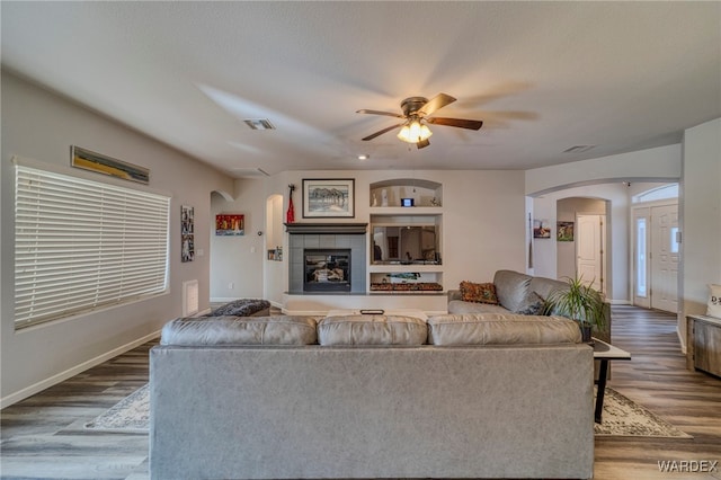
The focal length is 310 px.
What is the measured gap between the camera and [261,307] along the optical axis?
3.80 meters

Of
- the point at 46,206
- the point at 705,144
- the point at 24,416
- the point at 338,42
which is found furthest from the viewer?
the point at 705,144

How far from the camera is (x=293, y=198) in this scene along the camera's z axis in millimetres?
5703

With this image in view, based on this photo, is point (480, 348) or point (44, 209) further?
point (44, 209)

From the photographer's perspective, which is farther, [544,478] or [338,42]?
[338,42]

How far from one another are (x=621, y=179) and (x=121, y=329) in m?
7.12

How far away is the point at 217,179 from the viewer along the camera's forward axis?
5.84 m

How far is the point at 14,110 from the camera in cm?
248

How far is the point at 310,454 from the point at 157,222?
12.7ft

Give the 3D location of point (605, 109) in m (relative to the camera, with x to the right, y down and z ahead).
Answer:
(2.41, -1.28, 3.02)

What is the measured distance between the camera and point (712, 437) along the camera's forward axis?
2.10 meters

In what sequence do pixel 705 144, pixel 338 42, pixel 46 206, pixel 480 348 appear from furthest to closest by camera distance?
pixel 705 144, pixel 46 206, pixel 338 42, pixel 480 348

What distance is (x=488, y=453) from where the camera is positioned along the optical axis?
1.61m

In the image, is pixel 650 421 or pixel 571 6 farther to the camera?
pixel 650 421

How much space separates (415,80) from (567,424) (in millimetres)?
2465

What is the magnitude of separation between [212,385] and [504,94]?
3082 mm

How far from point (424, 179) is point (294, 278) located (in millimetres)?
3053

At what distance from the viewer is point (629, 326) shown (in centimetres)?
482

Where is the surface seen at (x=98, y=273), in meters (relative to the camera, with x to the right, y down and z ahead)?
(-2.84, 0.36, 3.33)

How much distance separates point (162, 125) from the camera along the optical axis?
347 cm

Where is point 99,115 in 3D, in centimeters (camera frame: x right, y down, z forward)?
(-274, -131, 323)

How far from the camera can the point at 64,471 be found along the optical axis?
5.95 feet

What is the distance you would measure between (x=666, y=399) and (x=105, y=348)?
5.46m
